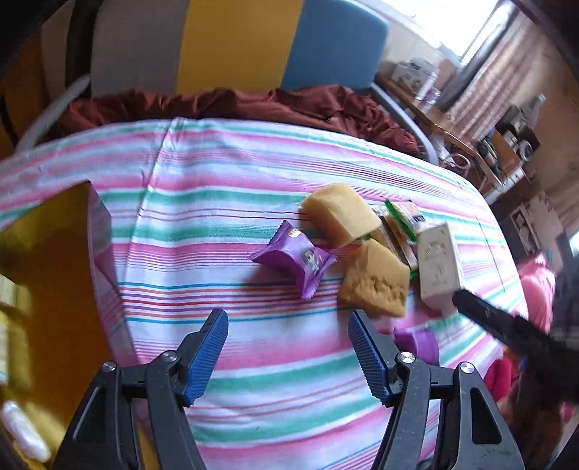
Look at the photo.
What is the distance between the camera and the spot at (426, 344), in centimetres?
17.5 centimetres.
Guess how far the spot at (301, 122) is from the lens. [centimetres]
33.3 centimetres.
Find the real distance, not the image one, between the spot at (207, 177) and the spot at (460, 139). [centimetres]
136.0 centimetres.
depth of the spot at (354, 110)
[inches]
18.5 inches.
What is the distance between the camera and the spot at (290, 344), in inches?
6.8 inches.
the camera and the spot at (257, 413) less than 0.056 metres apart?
No.
